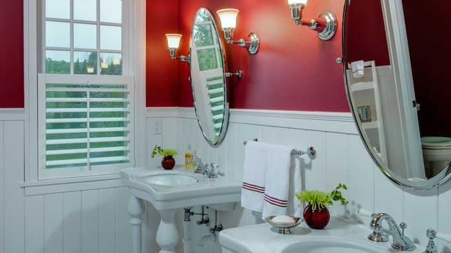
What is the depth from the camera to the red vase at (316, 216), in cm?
147.9
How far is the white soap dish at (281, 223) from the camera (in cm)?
144.3
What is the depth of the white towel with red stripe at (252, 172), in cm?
197.4
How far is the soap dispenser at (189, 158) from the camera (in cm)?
274.0
